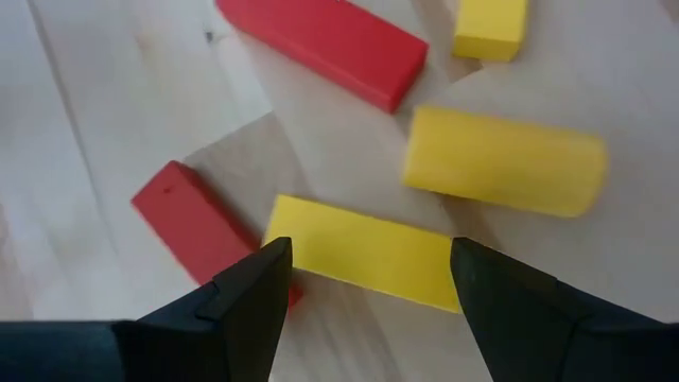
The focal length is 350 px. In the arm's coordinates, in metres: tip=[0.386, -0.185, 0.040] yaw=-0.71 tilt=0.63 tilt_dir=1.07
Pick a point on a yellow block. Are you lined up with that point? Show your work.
Yellow block: pixel (371, 253)
Where the gripper would land if lowered straight down: (376, 257)
Gap right in the picture ≈ -0.001 m
Gap up in the picture ≈ 0.002 m
Picture right, in the arm's axes = (cos(yaw), sin(yaw)) = (cos(-0.71), sin(-0.71)) = (0.758, -0.652)
Picture up, in the arm's axes = (-sin(yaw), cos(yaw)) = (0.652, 0.758)
Move = gap right × picture right + gap up × picture up = -0.001 × (0.758, -0.652) + 0.002 × (0.652, 0.758) = (0.001, 0.002) m
Target = tip + move = (0.386, -0.185) + (0.001, 0.002) = (0.387, -0.183) m
Length of the move = √(0.001² + 0.002²) = 0.002 m
Lined up (within 0.02 m)? 0.002 < 0.02, so yes
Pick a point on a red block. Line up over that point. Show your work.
Red block: pixel (202, 229)
Where the gripper would land if lowered straight down: (376, 257)
Gap right in the picture ≈ -0.066 m
Gap up in the picture ≈ 0.011 m
Picture right, in the arm's axes = (cos(yaw), sin(yaw)) = (cos(-0.71), sin(-0.71)) = (0.758, -0.652)
Picture up, in the arm's axes = (-sin(yaw), cos(yaw)) = (0.652, 0.758)
Move = gap right × picture right + gap up × picture up = -0.066 × (0.758, -0.652) + 0.011 × (0.652, 0.758) = (-0.043, 0.051) m
Target = tip + move = (0.386, -0.185) + (-0.043, 0.051) = (0.343, -0.134) m
Length of the move = √((-0.043)² + 0.051²) = 0.067 m
Lined up to begin with (within 0.02 m)? 0.067 ≥ 0.02, so no
